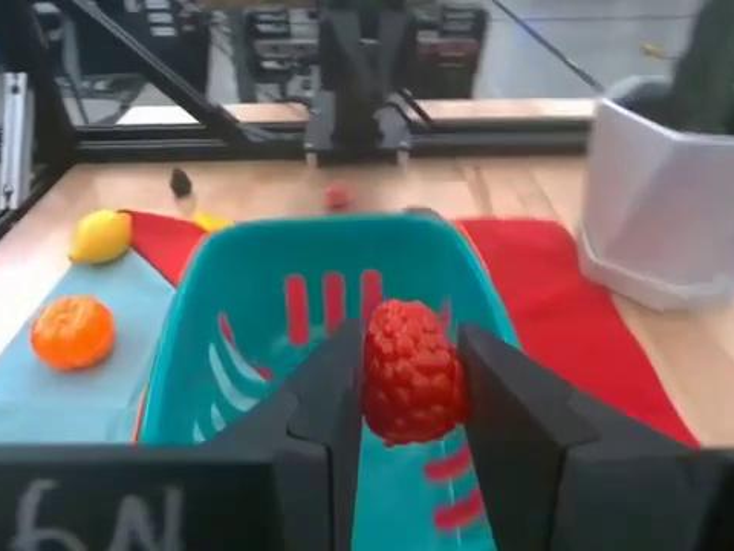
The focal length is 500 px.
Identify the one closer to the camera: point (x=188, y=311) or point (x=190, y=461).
point (x=190, y=461)
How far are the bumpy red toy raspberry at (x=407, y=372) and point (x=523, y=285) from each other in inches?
approx. 13.1 inches
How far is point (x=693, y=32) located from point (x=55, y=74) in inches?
approx. 23.9 inches
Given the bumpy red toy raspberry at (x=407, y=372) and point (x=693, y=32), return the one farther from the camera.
point (x=693, y=32)
